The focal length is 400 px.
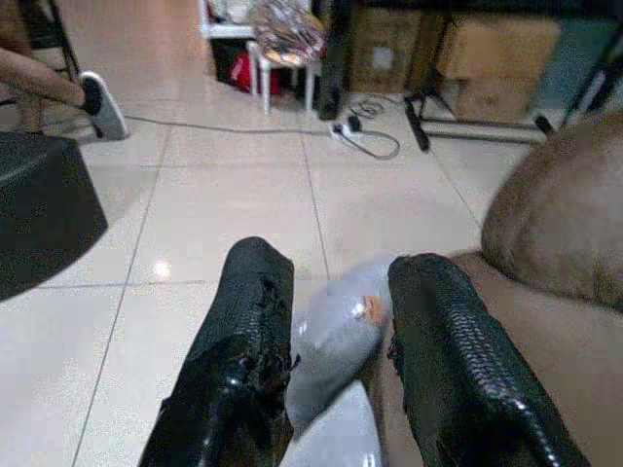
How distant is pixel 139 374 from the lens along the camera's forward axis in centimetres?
90.9

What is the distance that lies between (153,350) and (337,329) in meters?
0.576

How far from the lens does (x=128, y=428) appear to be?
2.712 ft

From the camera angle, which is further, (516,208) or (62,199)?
(62,199)

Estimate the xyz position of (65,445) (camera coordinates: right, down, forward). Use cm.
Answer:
(-50.3, 43.5, 80.0)

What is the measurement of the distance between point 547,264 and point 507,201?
0.116 meters

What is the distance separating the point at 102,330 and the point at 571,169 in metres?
1.047

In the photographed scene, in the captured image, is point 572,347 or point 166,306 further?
point 166,306

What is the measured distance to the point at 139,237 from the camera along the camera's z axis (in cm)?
121.7

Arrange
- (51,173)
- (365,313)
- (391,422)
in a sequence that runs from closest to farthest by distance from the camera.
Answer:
(391,422)
(365,313)
(51,173)

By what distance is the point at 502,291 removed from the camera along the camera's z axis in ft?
2.117

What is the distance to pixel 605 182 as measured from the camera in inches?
21.94

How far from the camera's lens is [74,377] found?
89.9 centimetres

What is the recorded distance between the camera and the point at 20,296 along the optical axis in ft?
3.406

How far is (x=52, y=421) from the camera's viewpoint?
83.2cm

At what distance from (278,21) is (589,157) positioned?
1.333m

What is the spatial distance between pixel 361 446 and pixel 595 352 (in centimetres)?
36.1

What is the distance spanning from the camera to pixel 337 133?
1.708m

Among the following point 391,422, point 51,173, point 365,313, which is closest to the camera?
point 391,422

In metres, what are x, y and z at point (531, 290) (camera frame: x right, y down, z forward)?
(0.360, 0.100, 0.657)

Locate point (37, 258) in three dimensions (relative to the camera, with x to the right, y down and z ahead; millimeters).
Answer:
(-734, 74, 1044)

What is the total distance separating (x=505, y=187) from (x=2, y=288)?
118.3 centimetres

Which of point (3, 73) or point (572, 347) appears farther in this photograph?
point (3, 73)
